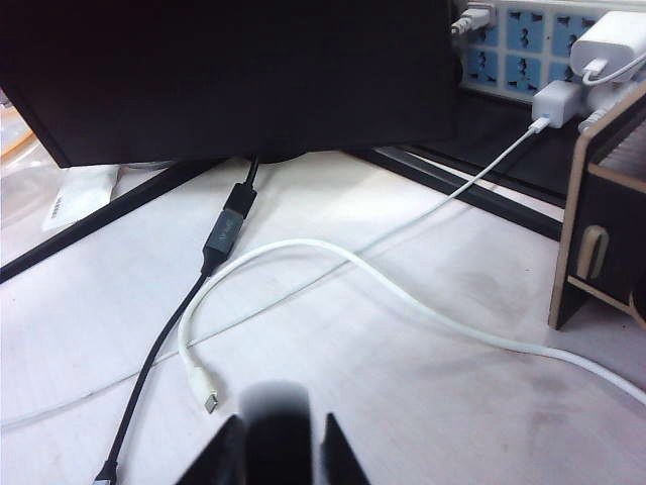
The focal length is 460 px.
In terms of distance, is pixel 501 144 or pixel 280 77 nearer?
pixel 280 77

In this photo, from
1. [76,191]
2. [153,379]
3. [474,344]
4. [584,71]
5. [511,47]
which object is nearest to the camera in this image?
[474,344]

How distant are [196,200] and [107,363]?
0.174m

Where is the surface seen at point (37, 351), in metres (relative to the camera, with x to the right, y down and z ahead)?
(-0.206, 0.078, 0.327)

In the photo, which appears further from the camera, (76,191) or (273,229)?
(76,191)

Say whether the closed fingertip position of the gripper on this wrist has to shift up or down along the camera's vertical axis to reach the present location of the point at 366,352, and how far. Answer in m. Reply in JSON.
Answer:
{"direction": "down", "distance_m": 0.028}

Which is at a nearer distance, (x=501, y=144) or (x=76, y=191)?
(x=501, y=144)

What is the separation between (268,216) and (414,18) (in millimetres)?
189

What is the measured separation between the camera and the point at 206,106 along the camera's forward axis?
0.355 metres

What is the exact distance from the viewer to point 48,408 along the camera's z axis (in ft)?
0.941

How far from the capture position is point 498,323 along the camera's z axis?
26.4 cm

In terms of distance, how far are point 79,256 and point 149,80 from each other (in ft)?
0.551

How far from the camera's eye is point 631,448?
0.202 metres

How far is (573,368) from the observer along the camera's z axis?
0.235 meters

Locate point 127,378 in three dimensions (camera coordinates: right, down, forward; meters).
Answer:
(-0.127, 0.087, 0.291)

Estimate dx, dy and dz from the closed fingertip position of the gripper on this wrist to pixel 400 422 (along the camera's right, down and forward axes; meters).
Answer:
(0.045, 0.055, 0.137)

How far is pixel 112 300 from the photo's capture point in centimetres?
35.0

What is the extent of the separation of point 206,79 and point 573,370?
300mm

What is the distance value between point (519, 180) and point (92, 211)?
1.262ft

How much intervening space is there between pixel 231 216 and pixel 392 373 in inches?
7.32

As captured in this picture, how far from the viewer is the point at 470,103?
452 millimetres

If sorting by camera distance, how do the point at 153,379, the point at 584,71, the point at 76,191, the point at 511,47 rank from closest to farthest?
the point at 153,379 → the point at 584,71 → the point at 511,47 → the point at 76,191

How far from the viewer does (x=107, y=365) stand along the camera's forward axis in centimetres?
30.3

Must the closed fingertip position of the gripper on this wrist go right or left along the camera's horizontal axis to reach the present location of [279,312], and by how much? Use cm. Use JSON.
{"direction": "left", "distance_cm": 2.4}

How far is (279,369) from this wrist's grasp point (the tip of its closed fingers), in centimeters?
18.2

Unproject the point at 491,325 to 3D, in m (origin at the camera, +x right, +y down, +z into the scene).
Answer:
(0.093, 0.048, 0.263)

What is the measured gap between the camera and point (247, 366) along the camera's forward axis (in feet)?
0.914
